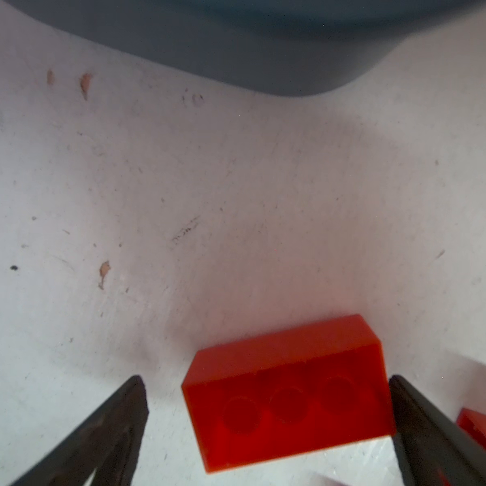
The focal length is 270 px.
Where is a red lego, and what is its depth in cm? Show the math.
Position in the image: (288, 392)
Edges: (189, 413), (385, 372)
Apparent size = √((385 − 189)² + (413 − 372)²) = 200 px
Actual size ≈ 6.4 cm
Distance = focal length × actual size / apparent size = 270 × 6.4 / 200 = 8.6 cm
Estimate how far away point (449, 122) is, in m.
0.096
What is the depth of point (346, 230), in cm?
10.2
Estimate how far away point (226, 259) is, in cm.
10.4
